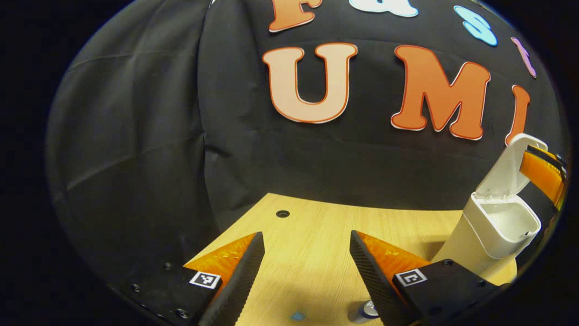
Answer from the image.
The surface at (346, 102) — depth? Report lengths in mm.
436mm or so.
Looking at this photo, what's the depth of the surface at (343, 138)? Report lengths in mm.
Roughly 488mm from the viewpoint.
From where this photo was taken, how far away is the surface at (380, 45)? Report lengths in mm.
About 320mm from the camera.
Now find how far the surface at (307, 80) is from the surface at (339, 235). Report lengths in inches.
I get 20.8in.
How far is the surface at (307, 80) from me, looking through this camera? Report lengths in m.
The depth is 0.450m.
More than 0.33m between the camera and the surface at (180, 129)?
Yep.
